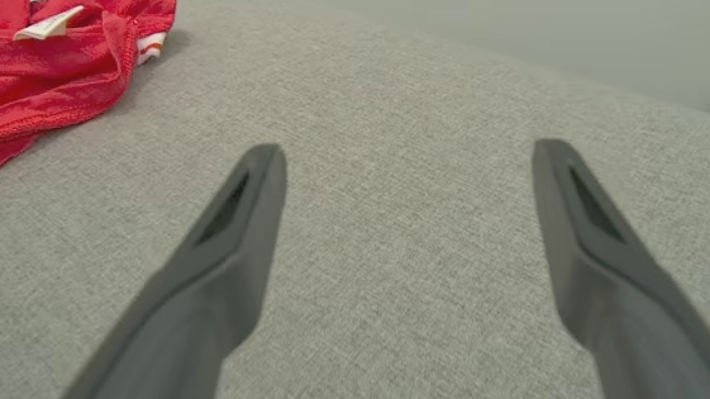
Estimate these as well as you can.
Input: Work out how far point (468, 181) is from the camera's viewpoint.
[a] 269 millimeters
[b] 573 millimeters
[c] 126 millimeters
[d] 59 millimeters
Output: [a]
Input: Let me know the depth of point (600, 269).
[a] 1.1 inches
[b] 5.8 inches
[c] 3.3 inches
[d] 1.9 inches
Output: [c]
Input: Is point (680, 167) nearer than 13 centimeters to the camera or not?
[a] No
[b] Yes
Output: [a]
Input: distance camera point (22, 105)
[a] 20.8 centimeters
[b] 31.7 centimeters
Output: [b]
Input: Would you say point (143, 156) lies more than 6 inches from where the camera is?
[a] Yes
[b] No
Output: [a]
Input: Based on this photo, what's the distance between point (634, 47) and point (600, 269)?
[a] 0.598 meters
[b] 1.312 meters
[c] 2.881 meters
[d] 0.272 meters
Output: [a]
